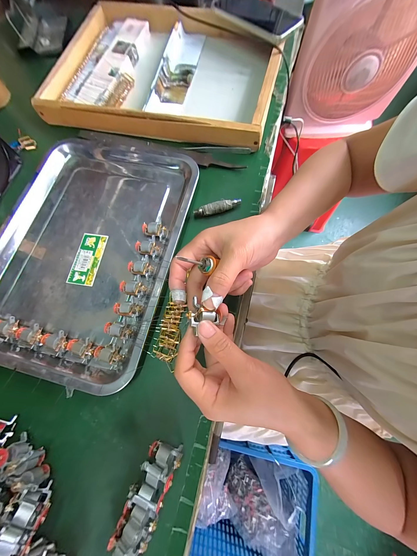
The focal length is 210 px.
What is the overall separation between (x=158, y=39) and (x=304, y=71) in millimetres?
407

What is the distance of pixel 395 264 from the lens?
18.4 centimetres

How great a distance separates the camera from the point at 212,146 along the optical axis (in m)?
0.342

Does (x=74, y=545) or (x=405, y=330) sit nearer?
(x=405, y=330)

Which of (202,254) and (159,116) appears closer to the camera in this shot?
(202,254)

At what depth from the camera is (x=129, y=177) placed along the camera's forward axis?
343mm

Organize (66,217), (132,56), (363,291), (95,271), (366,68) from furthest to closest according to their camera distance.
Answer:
(366,68), (132,56), (66,217), (95,271), (363,291)

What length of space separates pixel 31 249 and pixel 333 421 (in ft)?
1.429

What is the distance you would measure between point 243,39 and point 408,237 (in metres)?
0.485

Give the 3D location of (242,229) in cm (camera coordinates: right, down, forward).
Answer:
(3.2, -4.5, 19.3)

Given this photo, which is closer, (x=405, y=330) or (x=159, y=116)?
(x=405, y=330)

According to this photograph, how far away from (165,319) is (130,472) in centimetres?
16.5

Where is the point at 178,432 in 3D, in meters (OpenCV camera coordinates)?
(-0.034, 0.175, 0.235)

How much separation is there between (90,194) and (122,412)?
32.3 cm

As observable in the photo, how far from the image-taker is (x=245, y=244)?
0.182m

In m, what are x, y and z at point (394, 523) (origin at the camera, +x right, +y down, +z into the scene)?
(0.180, 0.237, 0.200)

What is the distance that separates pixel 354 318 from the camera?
0.218m

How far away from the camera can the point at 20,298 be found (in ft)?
0.950

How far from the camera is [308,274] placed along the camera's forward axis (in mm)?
377

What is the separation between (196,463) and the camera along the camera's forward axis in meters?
0.223

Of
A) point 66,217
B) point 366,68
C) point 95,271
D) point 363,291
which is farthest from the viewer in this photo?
point 366,68

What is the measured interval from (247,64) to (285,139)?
42.2cm

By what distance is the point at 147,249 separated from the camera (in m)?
0.286
